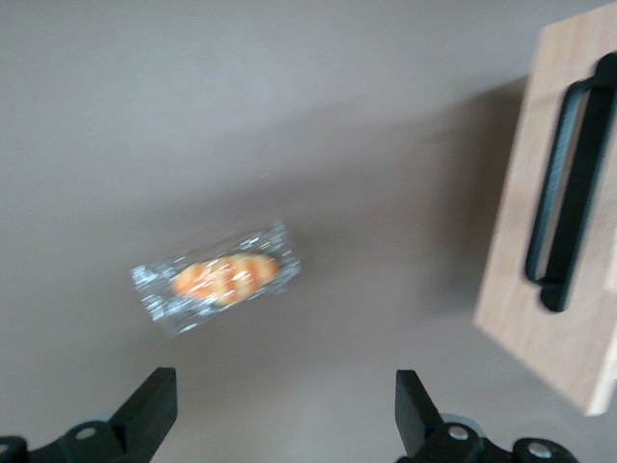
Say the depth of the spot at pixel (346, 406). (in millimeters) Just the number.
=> 591
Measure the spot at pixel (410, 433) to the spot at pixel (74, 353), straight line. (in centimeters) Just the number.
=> 49.9
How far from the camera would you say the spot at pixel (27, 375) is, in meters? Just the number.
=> 0.475
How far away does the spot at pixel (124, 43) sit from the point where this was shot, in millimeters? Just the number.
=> 411
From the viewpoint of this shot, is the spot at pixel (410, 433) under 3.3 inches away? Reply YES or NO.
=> NO
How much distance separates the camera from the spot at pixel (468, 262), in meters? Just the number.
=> 0.581
